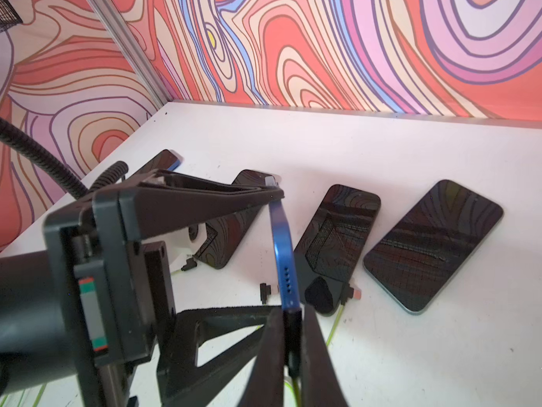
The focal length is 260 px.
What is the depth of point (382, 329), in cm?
24.6
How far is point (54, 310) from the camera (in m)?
0.113
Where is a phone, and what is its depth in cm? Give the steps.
Location: (415, 258)
Opposite edges: (387, 291), (472, 191)
Size in pixels = √((472 − 387)² + (291 − 191)²) = 131 px
Real size ≈ 14.9 cm
Distance from the camera = focal length × real size ÷ size in pixels = 260 × 14.9 ÷ 131 = 29.6 cm
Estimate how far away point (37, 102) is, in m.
0.554
